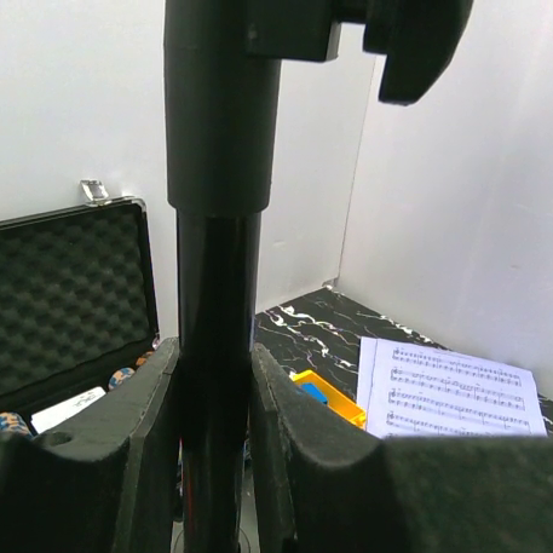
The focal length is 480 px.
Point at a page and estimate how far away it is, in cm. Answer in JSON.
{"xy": [430, 392], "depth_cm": 63.1}
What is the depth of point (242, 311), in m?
0.110
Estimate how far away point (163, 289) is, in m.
0.674
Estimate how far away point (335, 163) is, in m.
0.792
